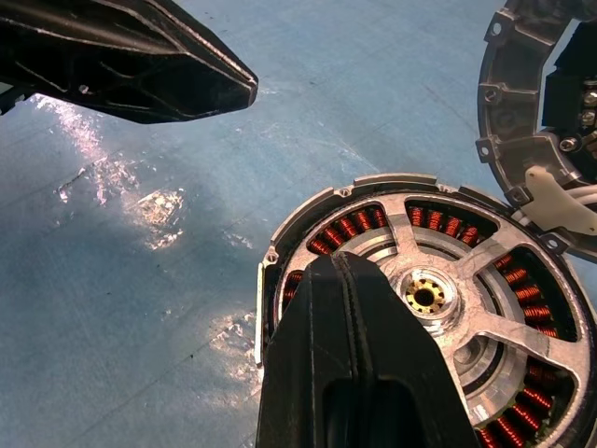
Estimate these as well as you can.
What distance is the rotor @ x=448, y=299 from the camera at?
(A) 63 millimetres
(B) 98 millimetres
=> B
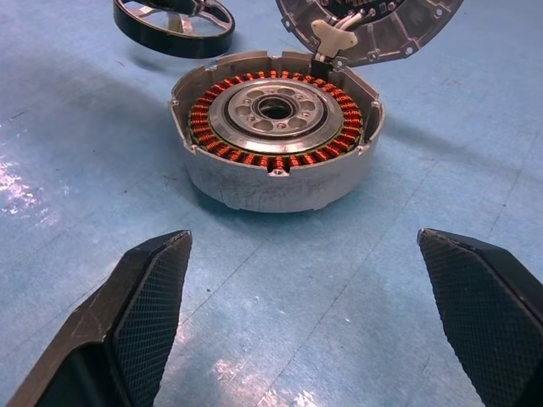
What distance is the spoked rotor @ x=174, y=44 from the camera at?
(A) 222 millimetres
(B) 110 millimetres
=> A
